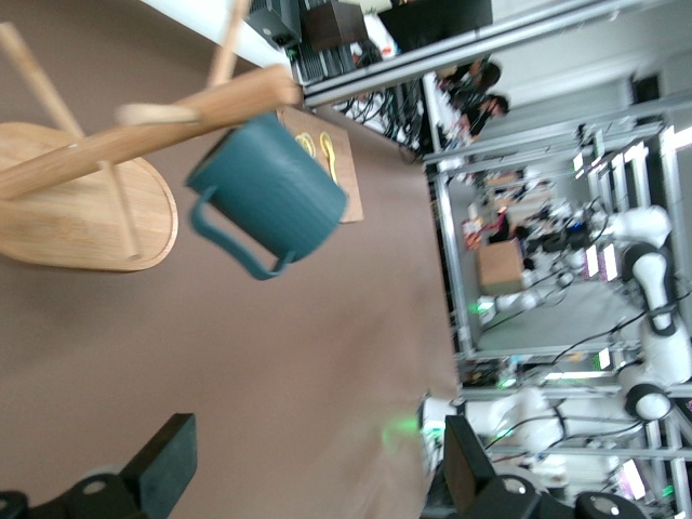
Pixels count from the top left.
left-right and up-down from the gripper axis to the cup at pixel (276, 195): 3.8 centimetres left and 9.7 centimetres up
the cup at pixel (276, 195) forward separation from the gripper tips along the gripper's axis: 12.2 centimetres
